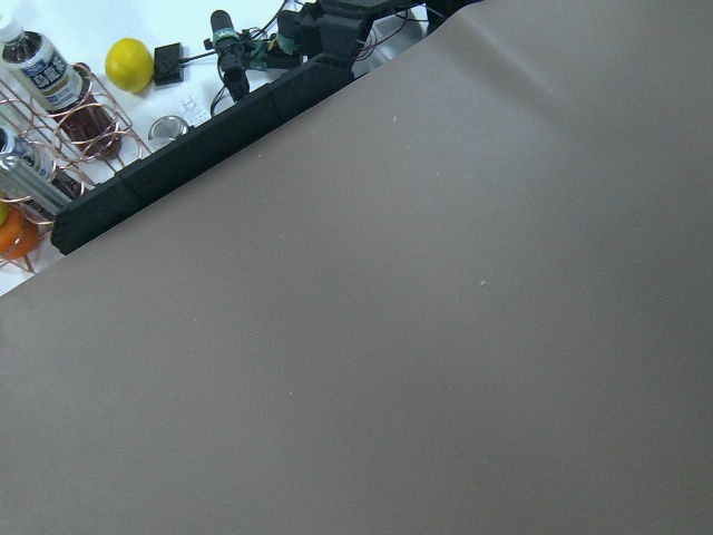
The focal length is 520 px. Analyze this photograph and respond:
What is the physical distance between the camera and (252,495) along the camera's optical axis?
17.97 inches

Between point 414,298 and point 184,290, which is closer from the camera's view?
point 414,298

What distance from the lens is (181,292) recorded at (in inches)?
21.36

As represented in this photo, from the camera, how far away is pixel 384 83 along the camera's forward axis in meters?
0.618

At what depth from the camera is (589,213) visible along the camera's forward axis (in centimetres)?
52.1

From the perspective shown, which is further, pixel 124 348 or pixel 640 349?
pixel 124 348

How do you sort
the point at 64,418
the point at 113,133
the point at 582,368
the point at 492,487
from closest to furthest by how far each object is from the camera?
the point at 492,487, the point at 582,368, the point at 64,418, the point at 113,133

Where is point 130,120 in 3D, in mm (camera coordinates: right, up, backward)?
(-295, 196, -677)

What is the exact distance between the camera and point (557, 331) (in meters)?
0.480

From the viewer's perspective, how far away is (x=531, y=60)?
0.603 m

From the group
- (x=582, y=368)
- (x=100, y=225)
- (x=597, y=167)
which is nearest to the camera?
(x=582, y=368)

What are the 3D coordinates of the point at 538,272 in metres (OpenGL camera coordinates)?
(0.177, -0.002, -0.504)

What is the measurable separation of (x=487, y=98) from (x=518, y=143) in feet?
0.228

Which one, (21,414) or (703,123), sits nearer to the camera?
(21,414)

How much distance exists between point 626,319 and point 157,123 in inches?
22.97

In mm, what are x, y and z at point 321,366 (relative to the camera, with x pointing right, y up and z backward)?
(-34, -91, -494)

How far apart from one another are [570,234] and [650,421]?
18.5 centimetres

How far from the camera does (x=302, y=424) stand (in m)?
0.475

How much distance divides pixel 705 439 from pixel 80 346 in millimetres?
588

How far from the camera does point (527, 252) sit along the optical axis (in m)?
0.514

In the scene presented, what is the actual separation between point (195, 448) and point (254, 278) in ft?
0.568

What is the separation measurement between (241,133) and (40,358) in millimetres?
320

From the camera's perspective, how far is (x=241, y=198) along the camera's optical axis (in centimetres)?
57.9
